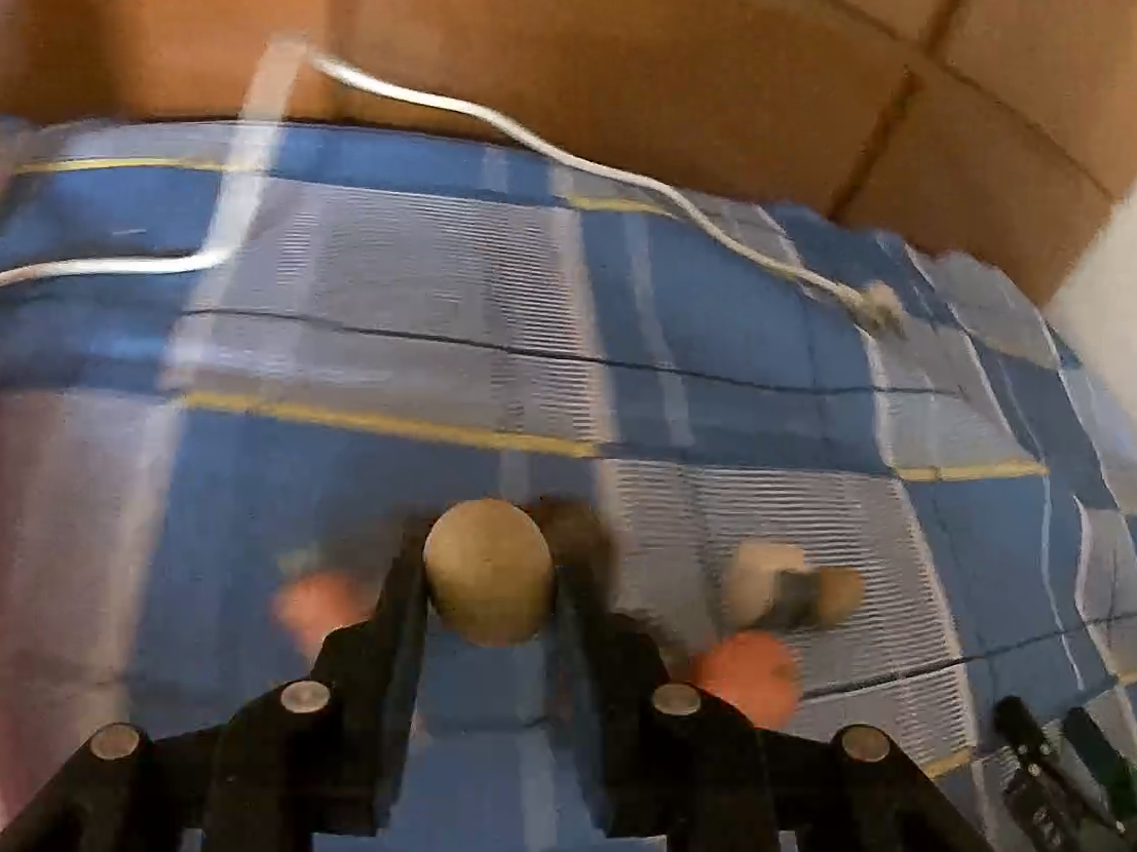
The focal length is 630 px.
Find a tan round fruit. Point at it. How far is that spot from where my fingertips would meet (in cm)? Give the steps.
Where the fingertips would meet: pixel (485, 575), depth ~ 13.1 cm
Tan round fruit: pixel (488, 558), depth ~ 11.4 cm
Forward = object depth - fingertip depth = 11.4 - 13.1 = -1.7 cm
Right of the fingertips ~ 0.1 cm
Down from the fingertips ~ -0.7 cm
Straight-line distance = sqrt(forward**2 + right**2 + down**2) = sqrt((-1.7)**2 + 0.1**2 + (-0.7)**2) = 1.8 cm
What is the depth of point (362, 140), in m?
0.341
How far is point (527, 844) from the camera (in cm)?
15.7
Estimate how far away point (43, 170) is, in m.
0.280
